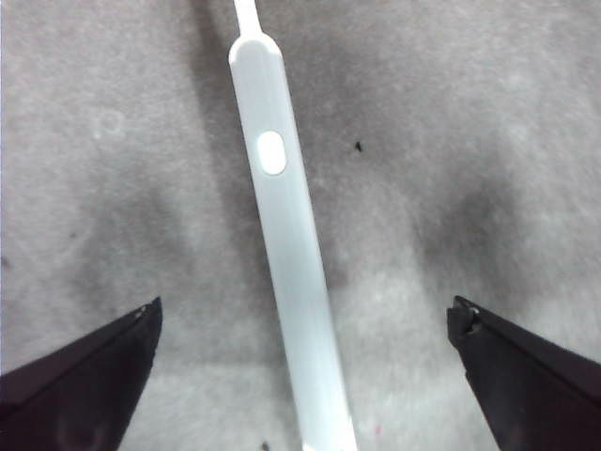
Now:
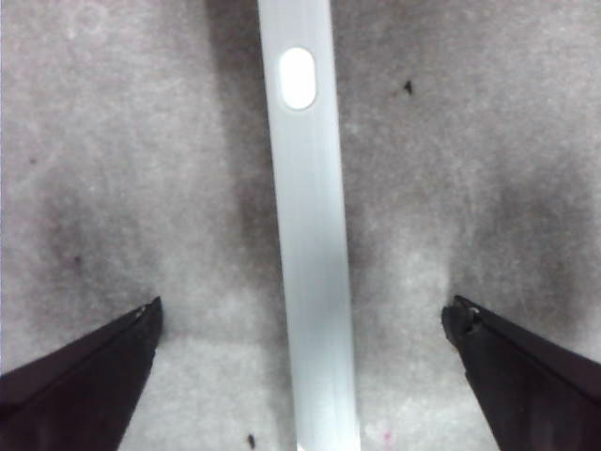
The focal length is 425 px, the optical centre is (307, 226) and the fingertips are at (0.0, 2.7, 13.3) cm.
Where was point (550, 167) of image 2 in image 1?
[477, 194]
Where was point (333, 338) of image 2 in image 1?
[320, 347]
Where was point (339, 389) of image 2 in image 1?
[331, 388]
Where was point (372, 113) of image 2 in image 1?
[333, 168]
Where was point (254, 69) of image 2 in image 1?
[238, 146]
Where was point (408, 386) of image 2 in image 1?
[388, 385]
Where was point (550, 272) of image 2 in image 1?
[490, 277]
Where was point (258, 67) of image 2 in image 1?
[242, 144]
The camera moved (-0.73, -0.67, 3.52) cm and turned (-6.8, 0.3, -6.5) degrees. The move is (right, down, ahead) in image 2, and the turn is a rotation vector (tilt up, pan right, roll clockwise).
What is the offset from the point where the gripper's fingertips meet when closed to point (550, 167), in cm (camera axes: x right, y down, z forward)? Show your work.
Match in image 1: (477, 194)
Lens distortion: small
Without the rotation = (477, 194) rotated by (6.8, -0.3, 6.5) degrees = (482, 163)
Disparity in x = 482 - 550 = -68 px
Pixels from centre = 482 - 307 = 175 px
Depth = (focal length * move right - pixels from centre * move ahead) / disparity = (425 * (-0.73) - 175 * 3.52) / (-68) = (-310.25 - 616) / (-68) = -926.25 / (-68) = 13.6 cm
Right of the camera = (x - centre x) * depth / focal length = (550 - 307) * 13.6 / 425 = 7.8 cm
Down from the camera = (y - centre y) * depth / focal length = (167 - 226) * 13.6 / 425 = -1.9 cm
Offset = (right, down, depth) - fingertips = (7.8, -1.9, 13.6) - (0.0, 2.7, 13.3) = (7.8, -4.6, 0.3) cm
Is that point where the fingertips would close? no
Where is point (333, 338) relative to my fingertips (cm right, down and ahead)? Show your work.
Match in image 1: (320, 347)
Lens distortion: small
Without the rotation = (320, 347) rotated by (6.8, -0.3, 6.5) degrees = (307, 295)
Disparity in y = 295 - 338 = -43 px
Pixels from centre = 295 - 226 = 69 px
Depth = (focal length * move down - pixels from centre * move ahead) / disparity = (425 * (-0.67) - 69 * 3.52) / (-43) = (-284.75 - 242.88) / (-43) = -527.63 / (-43) = 12.3 cm
Right of the camera = (x - centre x) * depth / focal length = (333 - 307) * 12.3 / 425 = 0.8 cm
Down from the camera = (y - centre y) * depth / focal length = (338 - 226) * 12.3 / 425 = 3.2 cm
Offset = (right, down, depth) - fingertips = (0.8, 3.2, 12.3) - (0.0, 2.7, 13.3) = (0.8, 0.5, -1.0) cm
Is that point where the fingertips would close? yes
